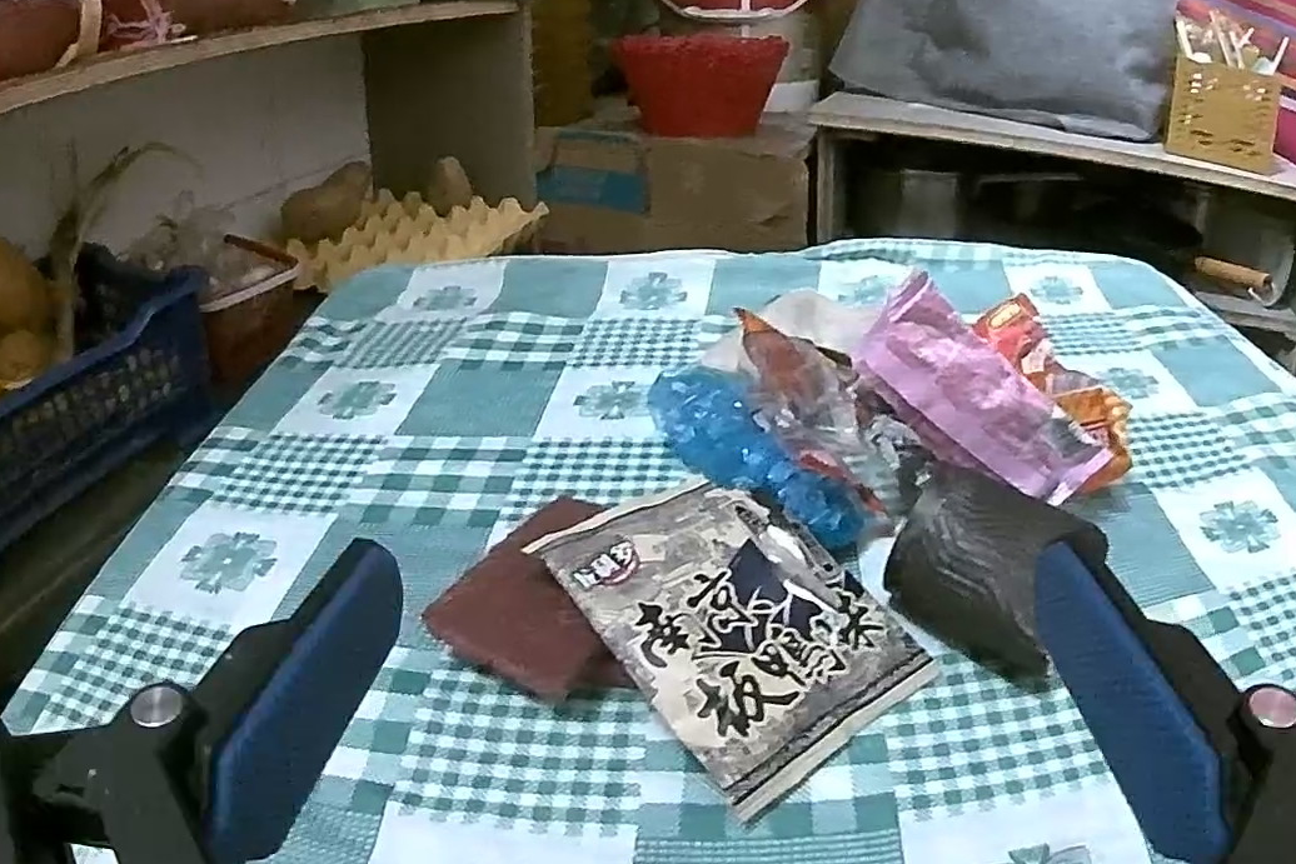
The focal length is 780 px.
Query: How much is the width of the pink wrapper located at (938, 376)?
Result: A gripper closing on the pink wrapper located at (938, 376) needs an opening of about 4.6cm.
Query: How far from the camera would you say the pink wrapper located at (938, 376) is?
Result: From the lens, the pink wrapper located at (938, 376) is about 28.2cm away.
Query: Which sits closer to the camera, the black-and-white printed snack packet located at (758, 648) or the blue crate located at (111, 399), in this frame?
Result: Between the black-and-white printed snack packet located at (758, 648) and the blue crate located at (111, 399), the one closer to the camera is the black-and-white printed snack packet.
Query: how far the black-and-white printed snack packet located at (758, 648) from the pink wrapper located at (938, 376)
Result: Going straight from the black-and-white printed snack packet located at (758, 648) to the pink wrapper located at (938, 376) covers 12.0cm.
